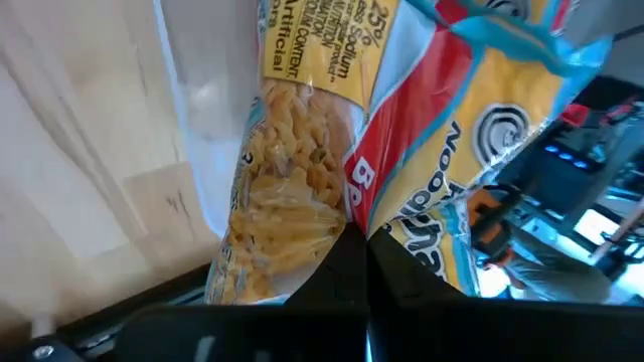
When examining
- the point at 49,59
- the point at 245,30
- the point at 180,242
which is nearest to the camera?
the point at 49,59

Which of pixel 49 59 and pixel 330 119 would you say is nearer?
pixel 330 119

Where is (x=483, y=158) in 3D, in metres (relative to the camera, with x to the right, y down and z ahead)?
(0.054, -0.009, 0.111)

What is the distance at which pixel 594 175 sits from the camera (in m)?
2.076

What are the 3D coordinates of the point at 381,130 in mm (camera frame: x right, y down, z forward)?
(18, -18, 107)

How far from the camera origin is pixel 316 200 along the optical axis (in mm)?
110

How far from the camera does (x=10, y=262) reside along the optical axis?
19.6cm

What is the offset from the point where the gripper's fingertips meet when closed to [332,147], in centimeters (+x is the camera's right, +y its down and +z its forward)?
(-0.9, -3.1, -0.1)

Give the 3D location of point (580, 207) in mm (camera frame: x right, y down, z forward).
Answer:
(1710, 163, 2168)

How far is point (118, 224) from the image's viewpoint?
222 mm

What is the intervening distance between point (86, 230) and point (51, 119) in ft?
0.268

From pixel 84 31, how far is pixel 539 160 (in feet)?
8.857

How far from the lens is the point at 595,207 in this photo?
229.0cm

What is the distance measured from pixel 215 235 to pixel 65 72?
0.533ft

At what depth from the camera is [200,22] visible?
16.9 cm

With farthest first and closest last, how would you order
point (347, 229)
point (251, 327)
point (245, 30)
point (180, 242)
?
point (180, 242)
point (245, 30)
point (347, 229)
point (251, 327)

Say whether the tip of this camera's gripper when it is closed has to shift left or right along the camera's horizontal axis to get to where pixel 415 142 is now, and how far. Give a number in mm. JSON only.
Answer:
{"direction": "right", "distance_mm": 19}

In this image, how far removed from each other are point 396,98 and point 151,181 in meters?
0.180

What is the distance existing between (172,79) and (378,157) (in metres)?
0.137

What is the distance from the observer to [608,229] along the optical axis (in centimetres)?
220.5

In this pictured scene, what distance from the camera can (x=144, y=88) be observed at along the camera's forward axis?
0.585 feet

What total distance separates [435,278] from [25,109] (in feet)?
0.648

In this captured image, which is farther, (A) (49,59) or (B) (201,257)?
(B) (201,257)

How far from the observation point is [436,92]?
0.350 ft

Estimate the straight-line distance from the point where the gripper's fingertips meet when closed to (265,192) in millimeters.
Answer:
35

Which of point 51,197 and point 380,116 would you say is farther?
point 51,197

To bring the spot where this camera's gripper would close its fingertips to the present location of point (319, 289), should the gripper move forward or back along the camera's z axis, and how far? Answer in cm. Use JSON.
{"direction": "back", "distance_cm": 4.6}
